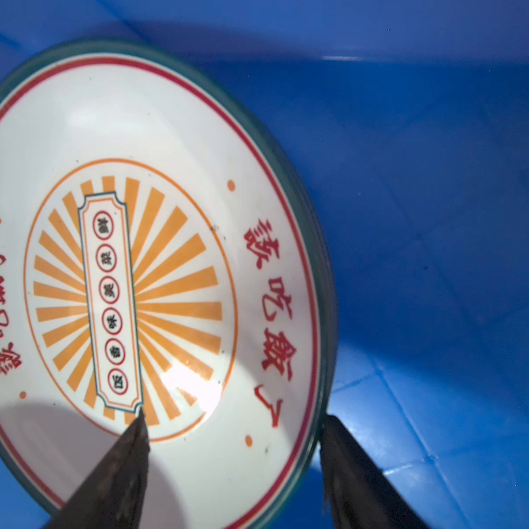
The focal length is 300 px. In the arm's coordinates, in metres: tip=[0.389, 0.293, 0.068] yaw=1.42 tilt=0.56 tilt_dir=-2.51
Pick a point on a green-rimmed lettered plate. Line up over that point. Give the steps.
Green-rimmed lettered plate: pixel (111, 137)
Where the gripper would land: (251, 403)
Gap right in the image: about -0.061 m
Gap up in the image: about 0.096 m
Image right, in the arm's axes = (cos(yaw), sin(yaw)) = (cos(1.42), sin(1.42)) = (0.150, 0.989)
Image up, in the arm's axes = (-sin(yaw), cos(yaw)) = (-0.989, 0.150)
Move = gap right * image right + gap up * image up = -0.061 * (0.150, 0.989) + 0.096 * (-0.989, 0.150) = (-0.104, -0.046) m
Target = tip + move = (0.389, 0.293) + (-0.104, -0.046) = (0.285, 0.247) m
Distance to move = sqrt((-0.104)^2 + (-0.046)^2) = 0.114 m
Lined up already (within 0.02 m)? 0.114 >= 0.02, so no
